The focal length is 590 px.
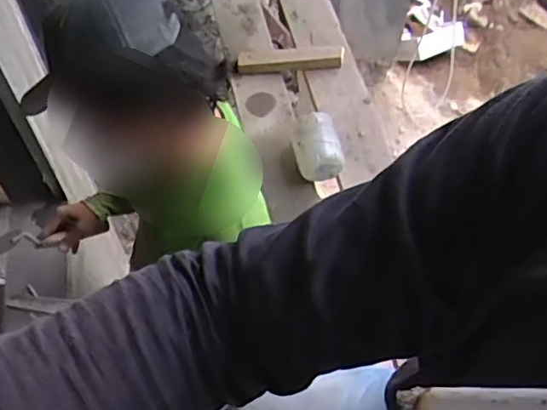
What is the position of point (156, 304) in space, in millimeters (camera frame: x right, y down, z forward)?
(-62, 52, 309)

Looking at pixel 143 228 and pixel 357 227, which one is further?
pixel 143 228

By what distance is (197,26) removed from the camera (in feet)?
9.35

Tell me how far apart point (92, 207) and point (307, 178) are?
460 mm

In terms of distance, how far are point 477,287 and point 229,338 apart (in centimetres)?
13.0

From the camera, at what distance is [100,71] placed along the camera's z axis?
86.4 cm

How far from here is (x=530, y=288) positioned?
232 mm

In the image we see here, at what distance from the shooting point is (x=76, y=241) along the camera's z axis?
123.0 centimetres

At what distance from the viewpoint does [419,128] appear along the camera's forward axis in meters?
2.80

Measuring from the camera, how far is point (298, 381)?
33.0 centimetres

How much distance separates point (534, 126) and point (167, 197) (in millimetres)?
1002

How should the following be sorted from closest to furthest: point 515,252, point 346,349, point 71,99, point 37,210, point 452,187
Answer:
point 515,252
point 452,187
point 346,349
point 71,99
point 37,210

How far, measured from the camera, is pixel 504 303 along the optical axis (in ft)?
0.80

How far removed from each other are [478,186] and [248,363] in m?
0.15

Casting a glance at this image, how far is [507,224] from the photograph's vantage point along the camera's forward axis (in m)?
0.25

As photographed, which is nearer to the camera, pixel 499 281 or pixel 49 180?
pixel 499 281

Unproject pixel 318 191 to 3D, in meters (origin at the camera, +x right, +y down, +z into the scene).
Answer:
(0.085, -0.025, 1.126)

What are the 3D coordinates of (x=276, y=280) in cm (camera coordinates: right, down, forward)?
(0.2, 3.9, 30.1)

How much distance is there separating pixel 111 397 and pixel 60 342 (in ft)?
0.12

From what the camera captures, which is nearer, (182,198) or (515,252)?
(515,252)

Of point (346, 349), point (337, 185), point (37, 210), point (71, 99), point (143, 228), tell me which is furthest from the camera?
point (37, 210)

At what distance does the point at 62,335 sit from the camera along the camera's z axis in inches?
11.45

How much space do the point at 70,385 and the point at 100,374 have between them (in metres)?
0.02
